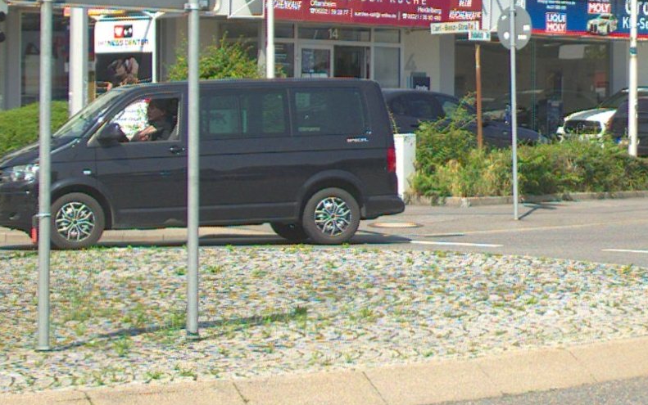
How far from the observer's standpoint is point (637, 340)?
15.1 meters

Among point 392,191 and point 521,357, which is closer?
point 521,357

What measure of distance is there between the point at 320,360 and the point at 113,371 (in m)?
1.17

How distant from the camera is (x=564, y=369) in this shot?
14.1 m

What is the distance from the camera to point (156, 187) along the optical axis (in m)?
32.3

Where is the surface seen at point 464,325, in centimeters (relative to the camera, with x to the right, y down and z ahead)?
(81, 71, 1630)

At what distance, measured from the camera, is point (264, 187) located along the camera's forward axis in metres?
32.5

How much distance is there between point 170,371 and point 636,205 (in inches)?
1036

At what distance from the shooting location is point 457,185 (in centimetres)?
3995

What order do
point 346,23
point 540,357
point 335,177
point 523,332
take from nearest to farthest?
1. point 540,357
2. point 523,332
3. point 335,177
4. point 346,23

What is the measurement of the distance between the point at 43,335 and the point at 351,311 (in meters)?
2.25

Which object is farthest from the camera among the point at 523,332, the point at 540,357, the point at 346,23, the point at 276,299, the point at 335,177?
the point at 346,23

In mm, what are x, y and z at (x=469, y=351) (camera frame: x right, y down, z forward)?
(748, 763, 14502)

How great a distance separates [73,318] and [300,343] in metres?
2.50

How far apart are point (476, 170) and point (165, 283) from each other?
19543 millimetres

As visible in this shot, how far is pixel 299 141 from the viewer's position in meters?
32.7

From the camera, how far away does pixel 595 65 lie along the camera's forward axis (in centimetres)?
6666

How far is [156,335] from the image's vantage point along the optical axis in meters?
15.9

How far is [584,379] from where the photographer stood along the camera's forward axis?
557 inches

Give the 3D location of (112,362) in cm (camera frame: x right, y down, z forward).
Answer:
(-105, 79, 1409)

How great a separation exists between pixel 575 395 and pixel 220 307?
14.6 feet

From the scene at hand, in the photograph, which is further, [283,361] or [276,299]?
[276,299]

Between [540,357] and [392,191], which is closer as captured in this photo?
[540,357]
